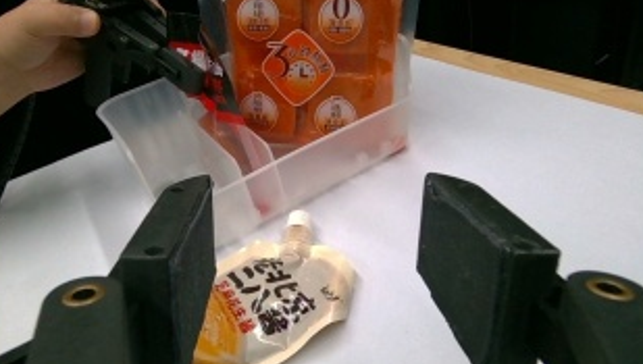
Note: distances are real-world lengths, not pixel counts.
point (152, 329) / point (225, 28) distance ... 0.346 metres.
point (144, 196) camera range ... 0.401 metres.
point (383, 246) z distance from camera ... 0.307 metres.
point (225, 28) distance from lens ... 0.375 metres.
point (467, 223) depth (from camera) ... 0.086 metres.
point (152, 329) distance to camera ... 0.070 metres.
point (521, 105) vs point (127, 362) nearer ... Point (127, 362).
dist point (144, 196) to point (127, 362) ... 0.374 metres.
